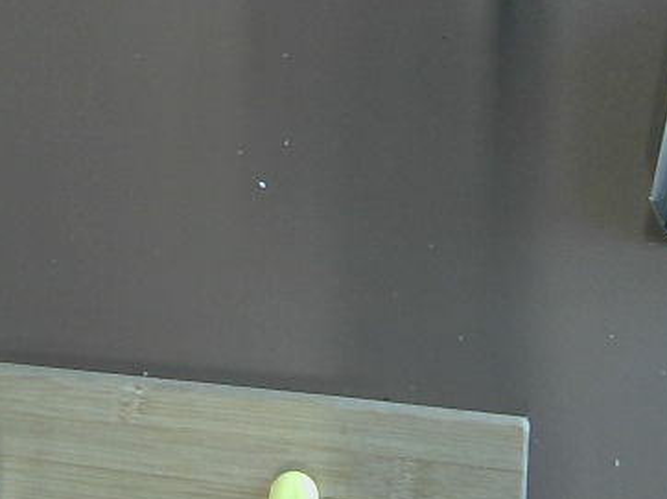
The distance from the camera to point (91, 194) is 44.1 cm.
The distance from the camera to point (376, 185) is 40.2 cm.
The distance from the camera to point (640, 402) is 37.5 cm.
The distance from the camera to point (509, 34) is 38.3 cm.
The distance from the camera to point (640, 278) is 37.3 cm.
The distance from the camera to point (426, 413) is 38.6 cm.
